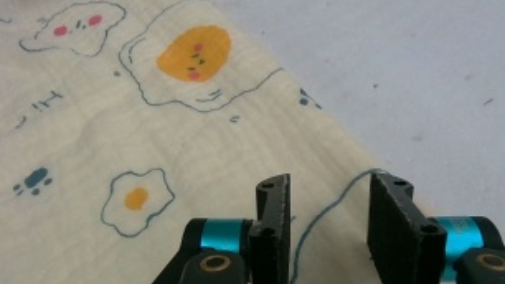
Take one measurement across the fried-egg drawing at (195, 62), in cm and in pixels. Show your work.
Actual span: about 5.6 cm
Edge pixels: (150, 104), (232, 30)
Apparent span = sqrt((232 - 150)^2 + (104 - 30)^2) = 110 px
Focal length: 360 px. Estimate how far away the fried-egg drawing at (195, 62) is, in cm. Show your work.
Distance from the camera = focal length * actual span / apparent span = 360 * 5.6 / 110 = 18.3 cm
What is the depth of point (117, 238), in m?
0.13
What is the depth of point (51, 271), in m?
0.13
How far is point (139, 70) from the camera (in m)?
0.18
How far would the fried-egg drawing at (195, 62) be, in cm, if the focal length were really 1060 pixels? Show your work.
Distance from the camera = focal length * actual span / apparent span = 1060 * 5.6 / 110 = 54.0 cm
